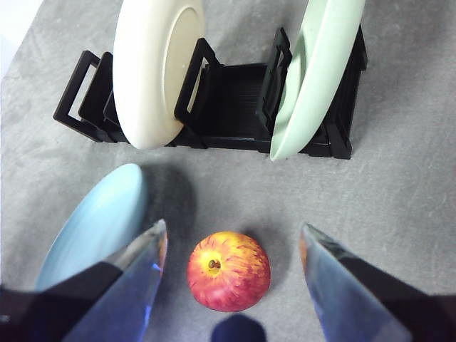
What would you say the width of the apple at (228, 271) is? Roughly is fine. 8 cm.
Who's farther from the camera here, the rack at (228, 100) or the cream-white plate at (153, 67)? The rack.
